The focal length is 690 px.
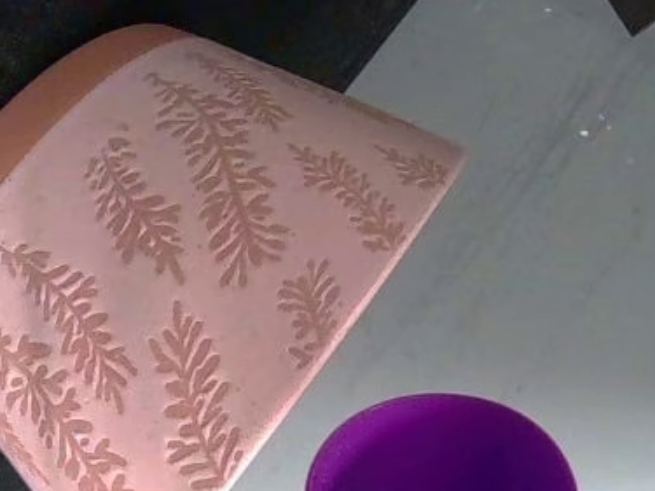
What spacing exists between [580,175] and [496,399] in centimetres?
26.3

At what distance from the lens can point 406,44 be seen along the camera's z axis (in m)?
0.75

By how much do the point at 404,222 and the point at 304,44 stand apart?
0.19m

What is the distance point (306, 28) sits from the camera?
0.917 feet

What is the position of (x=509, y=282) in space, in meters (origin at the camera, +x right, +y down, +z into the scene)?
(0.197, 0.040, 0.729)

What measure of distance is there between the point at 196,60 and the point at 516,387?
64.4 cm

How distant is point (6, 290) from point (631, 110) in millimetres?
756

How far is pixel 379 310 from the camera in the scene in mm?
724

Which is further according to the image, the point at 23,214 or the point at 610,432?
the point at 610,432

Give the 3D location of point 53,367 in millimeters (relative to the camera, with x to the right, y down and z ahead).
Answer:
(-49, 22, 127)

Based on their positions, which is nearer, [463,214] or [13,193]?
[13,193]

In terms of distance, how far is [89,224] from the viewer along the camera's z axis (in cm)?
12.7

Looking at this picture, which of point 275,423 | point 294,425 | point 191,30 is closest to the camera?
point 275,423

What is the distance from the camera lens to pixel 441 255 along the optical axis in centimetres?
73.1

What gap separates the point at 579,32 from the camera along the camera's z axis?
0.76 m

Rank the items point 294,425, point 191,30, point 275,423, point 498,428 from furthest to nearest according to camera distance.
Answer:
1. point 294,425
2. point 191,30
3. point 498,428
4. point 275,423

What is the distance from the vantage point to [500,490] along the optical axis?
0.15 metres

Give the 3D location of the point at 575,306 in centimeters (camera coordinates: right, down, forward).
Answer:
(27.1, 6.7, 72.9)

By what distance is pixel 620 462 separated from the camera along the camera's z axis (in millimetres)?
714

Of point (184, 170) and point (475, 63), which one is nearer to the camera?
point (184, 170)

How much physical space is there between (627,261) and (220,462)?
28.05 inches

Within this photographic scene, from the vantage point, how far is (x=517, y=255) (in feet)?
2.40

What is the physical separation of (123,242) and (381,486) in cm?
8.0
